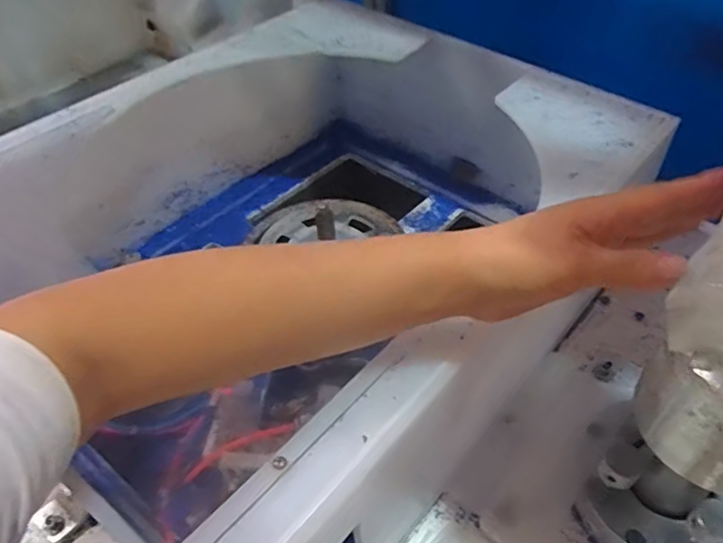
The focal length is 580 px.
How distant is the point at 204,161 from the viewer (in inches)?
28.31

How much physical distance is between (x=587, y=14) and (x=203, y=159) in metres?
0.59

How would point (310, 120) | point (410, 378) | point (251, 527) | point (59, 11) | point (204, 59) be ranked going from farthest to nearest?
1. point (59, 11)
2. point (310, 120)
3. point (204, 59)
4. point (410, 378)
5. point (251, 527)

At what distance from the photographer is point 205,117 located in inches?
26.82

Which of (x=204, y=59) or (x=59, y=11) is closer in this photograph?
(x=204, y=59)

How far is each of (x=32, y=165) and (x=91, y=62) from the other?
1.706 ft

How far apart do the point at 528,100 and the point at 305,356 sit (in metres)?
0.38

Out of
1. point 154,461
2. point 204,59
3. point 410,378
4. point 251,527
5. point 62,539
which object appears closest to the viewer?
point 251,527

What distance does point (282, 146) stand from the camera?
80.3 cm

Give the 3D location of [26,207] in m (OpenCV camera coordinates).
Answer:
(-0.308, -0.057, 0.572)

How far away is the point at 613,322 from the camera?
606 millimetres

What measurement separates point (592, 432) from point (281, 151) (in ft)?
1.78

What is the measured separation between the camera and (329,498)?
0.30 metres

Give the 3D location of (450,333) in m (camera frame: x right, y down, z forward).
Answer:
(0.059, 0.041, 0.368)

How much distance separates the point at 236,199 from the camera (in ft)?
2.50

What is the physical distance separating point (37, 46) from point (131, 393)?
82.4 centimetres

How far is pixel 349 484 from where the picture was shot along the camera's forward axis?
30.8cm

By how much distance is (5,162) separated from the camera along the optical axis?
53.1cm

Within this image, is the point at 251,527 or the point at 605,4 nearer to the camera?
the point at 251,527

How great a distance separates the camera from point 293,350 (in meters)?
0.32

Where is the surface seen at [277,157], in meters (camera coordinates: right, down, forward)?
(-0.110, -0.152, 0.809)

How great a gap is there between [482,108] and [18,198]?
0.49m
